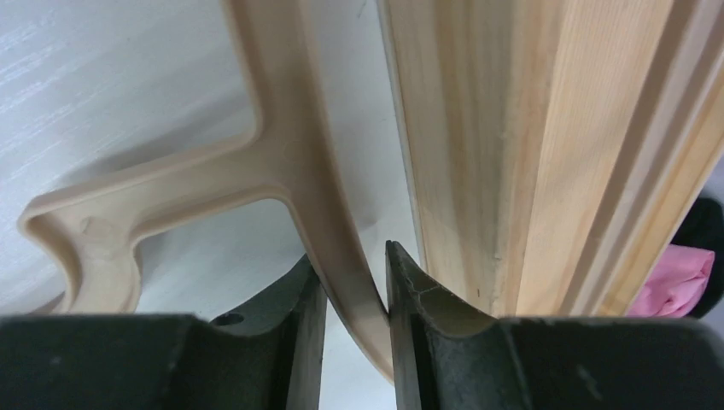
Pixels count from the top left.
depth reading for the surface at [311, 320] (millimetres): 92
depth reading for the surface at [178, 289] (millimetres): 121
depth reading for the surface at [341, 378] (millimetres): 218
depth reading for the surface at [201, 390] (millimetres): 38
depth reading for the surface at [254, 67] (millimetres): 97
